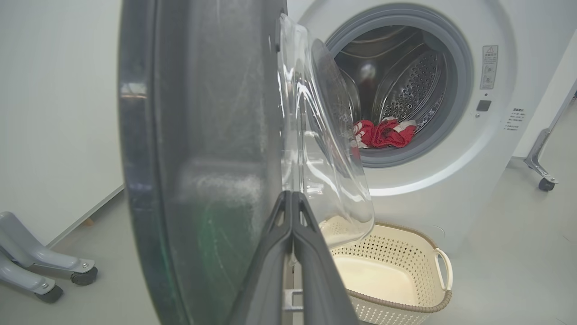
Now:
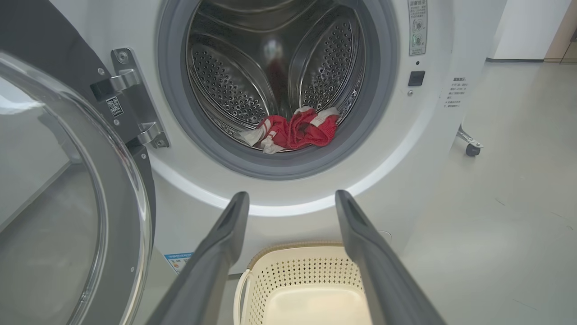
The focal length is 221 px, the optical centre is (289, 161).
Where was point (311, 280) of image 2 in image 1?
[367, 255]
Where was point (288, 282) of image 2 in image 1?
[348, 252]
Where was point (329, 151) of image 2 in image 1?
[405, 150]
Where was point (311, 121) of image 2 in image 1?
[394, 127]
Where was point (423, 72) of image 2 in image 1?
[489, 101]
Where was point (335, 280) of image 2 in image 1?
[389, 258]
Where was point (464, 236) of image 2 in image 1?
[518, 258]
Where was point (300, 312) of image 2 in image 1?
[356, 274]
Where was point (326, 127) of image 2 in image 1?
[405, 134]
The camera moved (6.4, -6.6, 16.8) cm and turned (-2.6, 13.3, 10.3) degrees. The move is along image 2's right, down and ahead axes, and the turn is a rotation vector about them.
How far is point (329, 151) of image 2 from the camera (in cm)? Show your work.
In image 1: (405, 150)
Lens distortion: small
Without the rotation = (405, 150) rotated by (2.6, -13.3, -10.3) degrees = (342, 127)
Parallax in y = 127 − 151 = -24 px
Pixels from centre = 127 − 161 = -34 px
Depth = (focal length × move down − pixels from centre × move ahead) ÷ parallax = (221 × (-6.6) − (-34) × 16.8) ÷ (-24) = (-1458.6 − (-571.2)) ÷ (-24) = -887.4 ÷ (-24) = 37.0 cm
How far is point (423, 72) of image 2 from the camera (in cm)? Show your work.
In image 1: (489, 101)
Lens distortion: too large to triangulate
Depth by eye ≈ 29.6 cm
